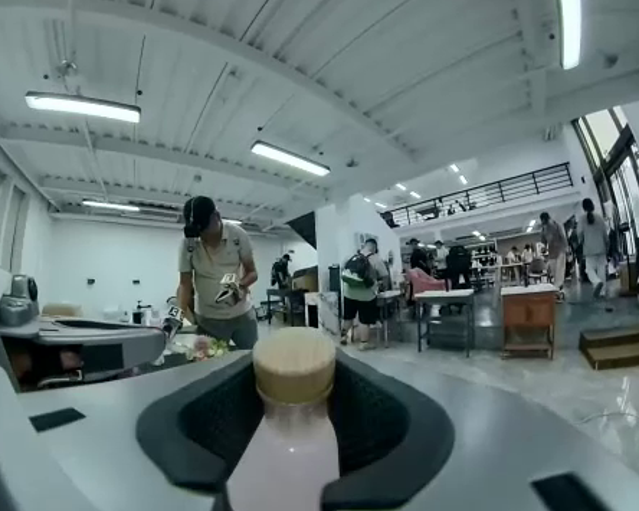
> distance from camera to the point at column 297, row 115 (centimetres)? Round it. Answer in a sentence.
From the lens, the point at column 297, row 115 is about 216 centimetres away.
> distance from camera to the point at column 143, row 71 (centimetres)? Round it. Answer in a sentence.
From the lens, the point at column 143, row 71 is about 117 centimetres away.
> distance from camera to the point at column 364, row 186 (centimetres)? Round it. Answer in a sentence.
From the lens, the point at column 364, row 186 is about 382 centimetres away.
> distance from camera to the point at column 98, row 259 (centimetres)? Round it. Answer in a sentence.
From the lens, the point at column 98, row 259 is about 367 centimetres away.
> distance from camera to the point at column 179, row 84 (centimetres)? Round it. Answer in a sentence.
From the lens, the point at column 179, row 84 is about 144 centimetres away.
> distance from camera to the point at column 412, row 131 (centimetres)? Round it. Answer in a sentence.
From the lens, the point at column 412, row 131 is about 254 centimetres away.
